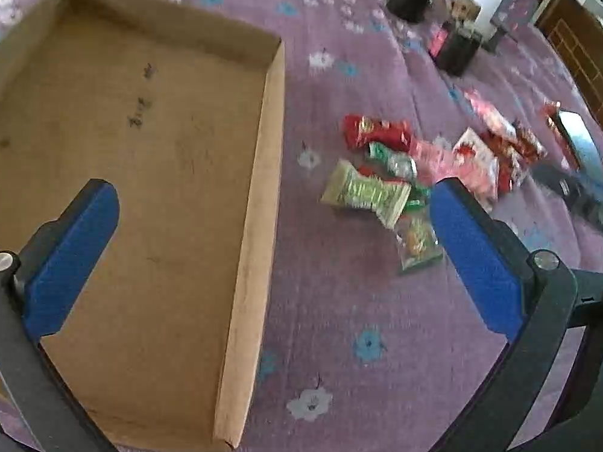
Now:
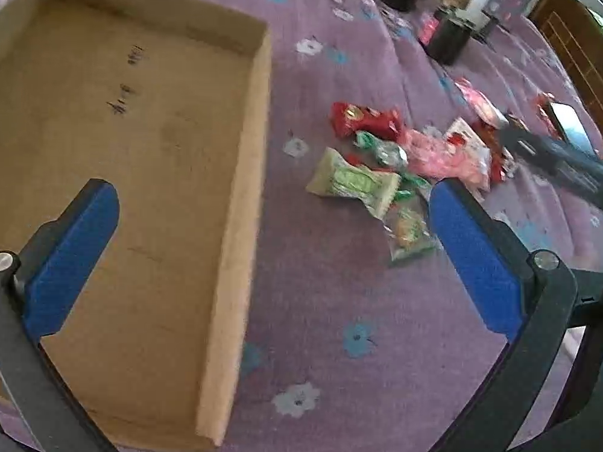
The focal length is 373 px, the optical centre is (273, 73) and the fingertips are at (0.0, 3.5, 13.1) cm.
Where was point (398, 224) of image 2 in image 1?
[409, 233]
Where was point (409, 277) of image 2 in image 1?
[418, 284]
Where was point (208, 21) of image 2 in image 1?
[222, 34]
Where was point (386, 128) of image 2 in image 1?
[397, 139]
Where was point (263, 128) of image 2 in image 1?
[277, 140]
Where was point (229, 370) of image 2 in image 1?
[245, 374]
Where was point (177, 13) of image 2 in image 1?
[190, 26]
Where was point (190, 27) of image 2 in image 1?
[204, 40]
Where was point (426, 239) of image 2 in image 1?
[435, 248]
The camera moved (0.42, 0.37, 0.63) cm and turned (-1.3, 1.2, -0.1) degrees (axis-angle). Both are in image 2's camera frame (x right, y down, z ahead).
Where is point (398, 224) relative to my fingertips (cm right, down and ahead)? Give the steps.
In image 1: (409, 233)
Lens distortion: too large to triangulate
Estimated depth ~ 23.6 cm
Right of the camera ~ 8.7 cm
Down from the camera ~ 10.6 cm
From the fingertips = (right, down, depth) - fingertips = (8.7, 10.6, 23.6) - (0.0, 3.5, 13.1) = (8.7, 7.1, 10.5) cm
Between the fingers? no
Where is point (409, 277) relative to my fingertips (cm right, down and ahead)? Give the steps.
In image 1: (418, 284)
Lens distortion: too large to triangulate
Estimated depth ~ 21.8 cm
Right of the camera ~ 9.4 cm
Down from the camera ~ 14.2 cm
From the fingertips = (right, down, depth) - fingertips = (9.4, 14.2, 21.8) - (0.0, 3.5, 13.1) = (9.4, 10.7, 8.7) cm
Between the fingers? no
